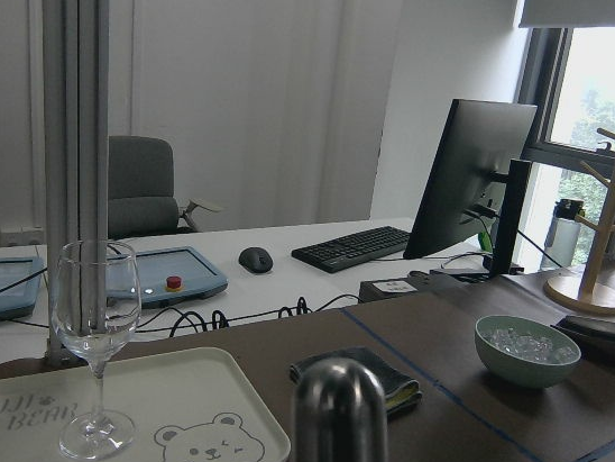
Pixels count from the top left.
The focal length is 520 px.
Q: What's the distance to the spot at pixel (428, 275) from the camera position?
A: 45.6 in.
Q: How far apart, point to point, are the spot at pixel (326, 44) and the spot at pixel (25, 259)?
A: 74.6 in.
Q: Tell me whether the spot at pixel (413, 252) is closer to the camera than the spot at pixel (584, 10). Write 1 for yes and 0 for no.
A: 1
Q: What's the z-distance of the spot at pixel (228, 456) from the camera?
A: 20.2 in.
